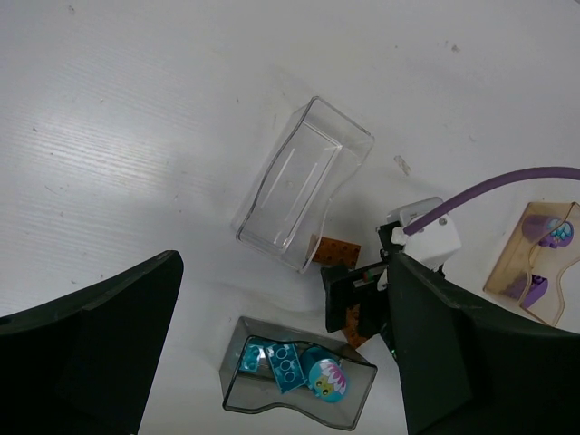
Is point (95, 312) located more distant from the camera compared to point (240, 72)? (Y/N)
N
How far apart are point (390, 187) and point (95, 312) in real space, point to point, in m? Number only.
0.41
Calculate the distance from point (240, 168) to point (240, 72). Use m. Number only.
0.10
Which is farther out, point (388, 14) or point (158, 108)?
point (388, 14)
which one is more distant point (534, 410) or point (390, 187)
point (390, 187)
